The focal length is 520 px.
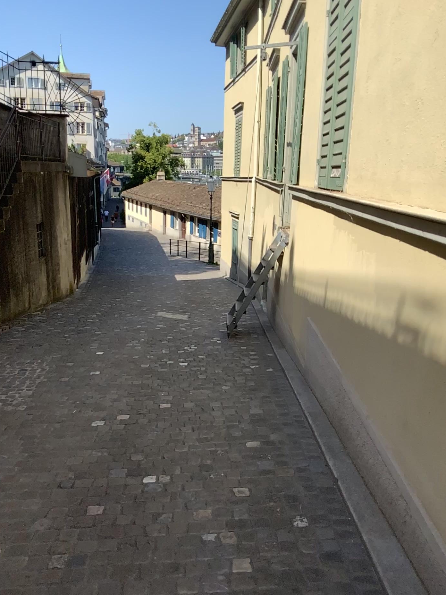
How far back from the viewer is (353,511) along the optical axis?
2.55 meters

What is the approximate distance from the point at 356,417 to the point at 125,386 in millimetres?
2408

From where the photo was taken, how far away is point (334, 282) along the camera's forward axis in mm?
3686

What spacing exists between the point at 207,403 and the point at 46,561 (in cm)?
213

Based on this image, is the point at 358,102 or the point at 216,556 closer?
the point at 216,556

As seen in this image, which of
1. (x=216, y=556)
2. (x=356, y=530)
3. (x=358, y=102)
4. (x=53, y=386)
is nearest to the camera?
(x=216, y=556)

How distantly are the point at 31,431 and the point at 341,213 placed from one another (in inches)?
106

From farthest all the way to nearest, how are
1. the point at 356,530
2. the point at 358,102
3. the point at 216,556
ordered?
the point at 358,102, the point at 356,530, the point at 216,556

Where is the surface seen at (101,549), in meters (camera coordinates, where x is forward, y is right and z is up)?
(2.32, -0.55, -1.13)

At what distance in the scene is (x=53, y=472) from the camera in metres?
3.08

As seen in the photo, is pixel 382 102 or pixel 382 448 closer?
pixel 382 448

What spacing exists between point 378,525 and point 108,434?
6.42 ft

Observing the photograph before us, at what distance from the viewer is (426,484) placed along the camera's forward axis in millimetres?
2014

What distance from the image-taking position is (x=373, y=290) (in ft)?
9.20

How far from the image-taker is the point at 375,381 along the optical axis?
8.84ft

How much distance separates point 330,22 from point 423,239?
2453 mm

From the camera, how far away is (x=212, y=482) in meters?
2.91

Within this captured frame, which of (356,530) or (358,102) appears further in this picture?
(358,102)

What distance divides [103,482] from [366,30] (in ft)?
10.0

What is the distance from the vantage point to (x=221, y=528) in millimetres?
2466

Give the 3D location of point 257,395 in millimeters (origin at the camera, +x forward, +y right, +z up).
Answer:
(4461, 301, -851)

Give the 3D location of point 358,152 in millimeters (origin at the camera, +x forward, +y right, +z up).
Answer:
(3161, 834, 888)

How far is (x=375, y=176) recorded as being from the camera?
2779 millimetres
